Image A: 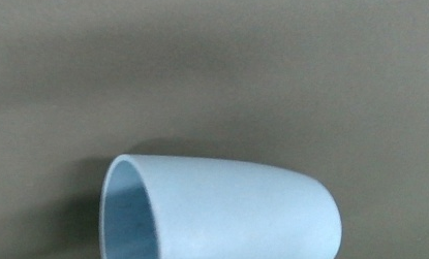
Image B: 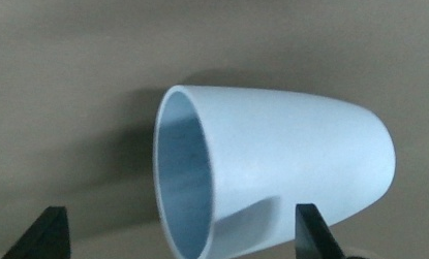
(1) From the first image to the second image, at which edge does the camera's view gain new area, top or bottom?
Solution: bottom
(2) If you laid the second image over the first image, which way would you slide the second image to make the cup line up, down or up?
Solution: down
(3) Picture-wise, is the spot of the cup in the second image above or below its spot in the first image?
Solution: above
